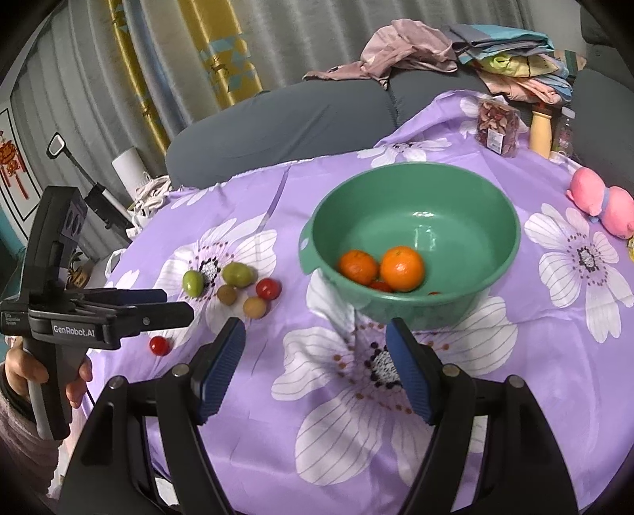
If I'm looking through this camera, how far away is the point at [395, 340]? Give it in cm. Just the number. 10.1
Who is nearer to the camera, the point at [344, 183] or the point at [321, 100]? point at [344, 183]
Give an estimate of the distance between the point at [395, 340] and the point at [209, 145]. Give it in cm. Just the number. 77.4
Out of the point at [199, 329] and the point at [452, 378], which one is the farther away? point at [199, 329]
